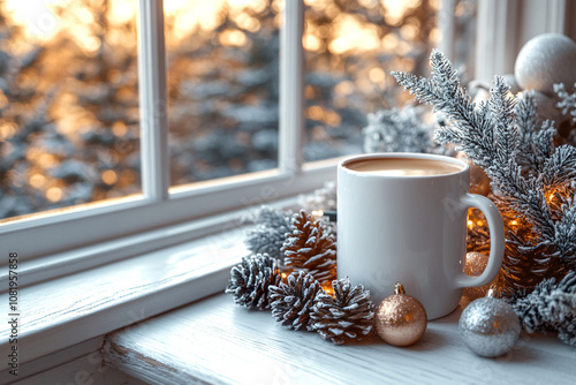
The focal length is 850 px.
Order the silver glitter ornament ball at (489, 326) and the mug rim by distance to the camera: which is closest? The silver glitter ornament ball.
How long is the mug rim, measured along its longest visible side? 87 mm.
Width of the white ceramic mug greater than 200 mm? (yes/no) No.
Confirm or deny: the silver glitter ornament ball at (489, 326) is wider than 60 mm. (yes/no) No.
